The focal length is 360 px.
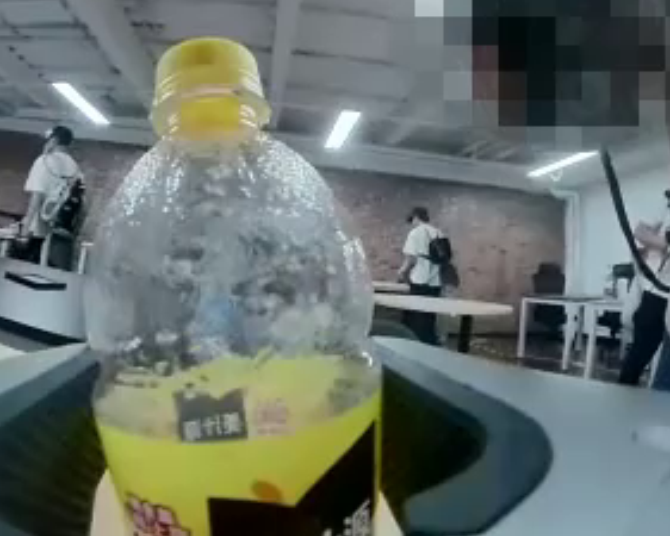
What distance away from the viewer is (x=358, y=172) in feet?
17.152

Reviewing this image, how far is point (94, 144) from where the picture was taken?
4.076 meters

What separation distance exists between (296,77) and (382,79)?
37.06 inches

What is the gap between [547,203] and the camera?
19.846 feet

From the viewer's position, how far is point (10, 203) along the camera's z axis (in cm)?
359.4

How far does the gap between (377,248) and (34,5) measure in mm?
5178

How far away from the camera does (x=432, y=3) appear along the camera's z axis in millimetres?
2286

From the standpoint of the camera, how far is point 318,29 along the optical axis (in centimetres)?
272.3

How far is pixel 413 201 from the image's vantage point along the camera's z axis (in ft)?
17.884

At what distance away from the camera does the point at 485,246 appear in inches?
227.98

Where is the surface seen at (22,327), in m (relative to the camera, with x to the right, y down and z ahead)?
(-0.517, 0.138, 0.481)

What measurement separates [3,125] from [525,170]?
828.2 cm

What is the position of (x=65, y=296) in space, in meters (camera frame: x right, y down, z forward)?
(-0.696, 0.114, 0.796)

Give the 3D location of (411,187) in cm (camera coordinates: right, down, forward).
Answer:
(116.2, -116.5, 543.2)

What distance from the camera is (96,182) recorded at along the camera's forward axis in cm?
412.4
